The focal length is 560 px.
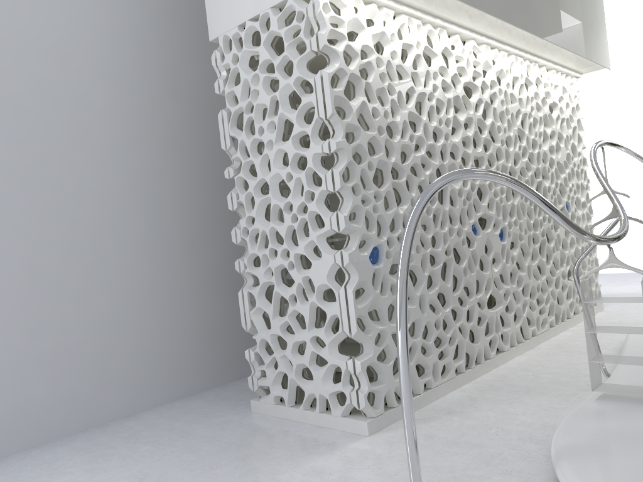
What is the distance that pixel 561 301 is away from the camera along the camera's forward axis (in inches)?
255

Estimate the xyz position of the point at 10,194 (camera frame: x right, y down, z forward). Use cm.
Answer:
(-245, -36, 438)

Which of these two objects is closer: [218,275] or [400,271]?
[400,271]

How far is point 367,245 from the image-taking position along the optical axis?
13.1 ft

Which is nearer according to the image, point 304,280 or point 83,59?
point 304,280

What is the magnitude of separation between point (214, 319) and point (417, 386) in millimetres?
2325

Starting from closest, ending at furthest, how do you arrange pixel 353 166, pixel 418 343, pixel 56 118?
1. pixel 353 166
2. pixel 418 343
3. pixel 56 118

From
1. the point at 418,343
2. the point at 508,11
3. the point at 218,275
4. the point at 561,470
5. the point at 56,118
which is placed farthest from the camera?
the point at 218,275

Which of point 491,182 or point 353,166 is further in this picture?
point 491,182

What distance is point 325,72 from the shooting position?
3787 mm

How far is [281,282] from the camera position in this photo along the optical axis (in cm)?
433

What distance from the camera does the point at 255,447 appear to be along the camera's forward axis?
3.84 meters

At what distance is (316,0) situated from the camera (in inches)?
149

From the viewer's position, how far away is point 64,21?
15.7 feet

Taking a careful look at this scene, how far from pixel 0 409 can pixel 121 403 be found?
966mm

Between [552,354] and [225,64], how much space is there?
404 cm

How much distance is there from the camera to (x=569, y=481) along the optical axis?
8.49 ft

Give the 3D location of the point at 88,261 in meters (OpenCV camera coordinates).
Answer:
(-2.00, 0.18, 4.78)

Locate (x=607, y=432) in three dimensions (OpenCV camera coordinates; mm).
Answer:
(1566, 1047, 3049)

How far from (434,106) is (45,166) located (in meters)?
3.28

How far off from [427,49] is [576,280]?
2.27 meters

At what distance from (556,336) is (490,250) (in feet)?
5.34

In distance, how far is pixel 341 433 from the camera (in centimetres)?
390
